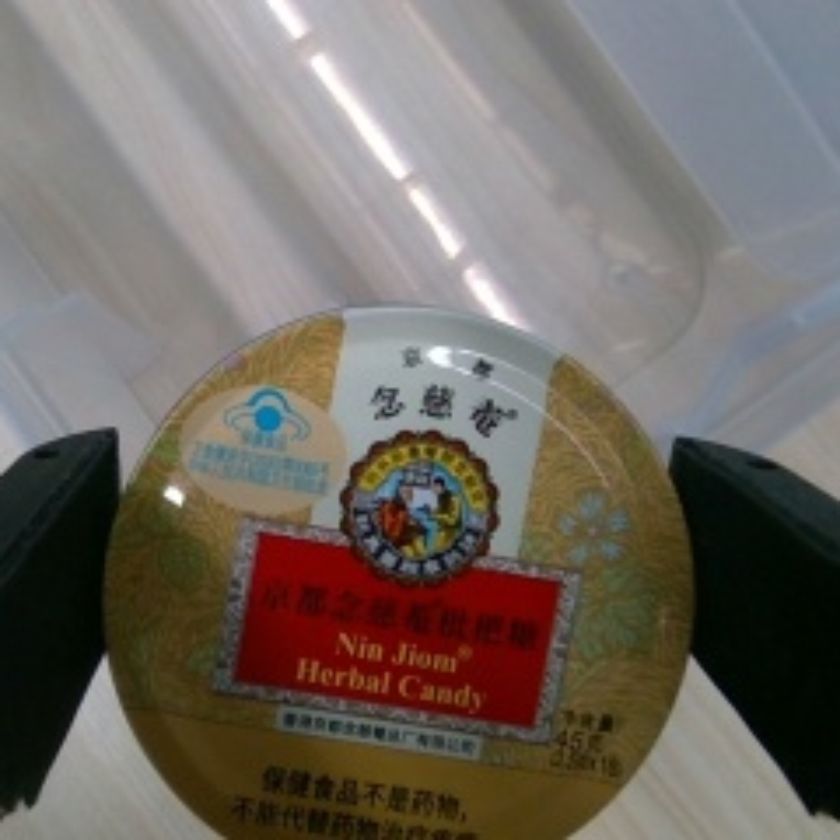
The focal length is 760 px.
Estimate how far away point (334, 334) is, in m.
0.08
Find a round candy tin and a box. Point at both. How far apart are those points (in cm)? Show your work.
Round candy tin: pixel (400, 582), depth ≈ 8.1 cm
Box: pixel (708, 183), depth ≈ 24.5 cm
Offset in the image plane ≈ 15.1 cm
Depth offset = 24.5 - 8.1 = 16.4 cm
Straight-line distance = √(offset in the image plane² + depth offset²) = √(15.1² + 16.4²) = 22.3 cm
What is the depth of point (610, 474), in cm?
8.1
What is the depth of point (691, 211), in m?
0.24
